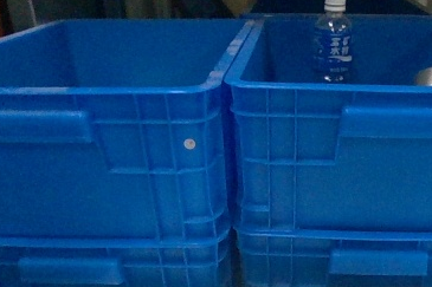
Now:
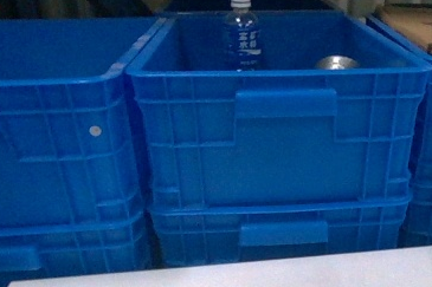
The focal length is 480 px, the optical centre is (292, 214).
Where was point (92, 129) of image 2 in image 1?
[187, 142]
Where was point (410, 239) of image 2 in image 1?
out of view
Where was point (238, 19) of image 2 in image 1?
[331, 23]
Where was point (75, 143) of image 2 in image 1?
[167, 156]
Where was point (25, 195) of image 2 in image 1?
[112, 207]
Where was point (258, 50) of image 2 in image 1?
[349, 57]
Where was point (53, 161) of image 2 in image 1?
[144, 174]
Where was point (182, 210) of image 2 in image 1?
[271, 231]
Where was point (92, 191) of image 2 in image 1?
[181, 208]
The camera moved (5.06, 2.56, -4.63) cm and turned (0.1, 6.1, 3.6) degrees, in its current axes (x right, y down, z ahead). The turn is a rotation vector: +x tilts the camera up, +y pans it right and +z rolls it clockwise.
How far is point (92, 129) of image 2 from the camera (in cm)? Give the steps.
In image 1: (187, 142)
Lens distortion: small
Corrected for the turn = (187, 142) rotated by (-0.1, -6.1, -3.6) degrees = (128, 149)
Parallax in x = 128 − 92 = 36 px
Pixels from centre = 128 − 292 = -164 px
Depth = (focal length × move right − pixels from centre × move ahead) / parallax = (480 × 5.06 − (-164) × (-4.63)) / 36 = (2428.8 − 759.32) / 36 = 1669.48 / 36 = 46.4 cm
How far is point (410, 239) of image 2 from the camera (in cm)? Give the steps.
In image 1: out of view, so can't triangulate
Depth ≈ 65.8 cm
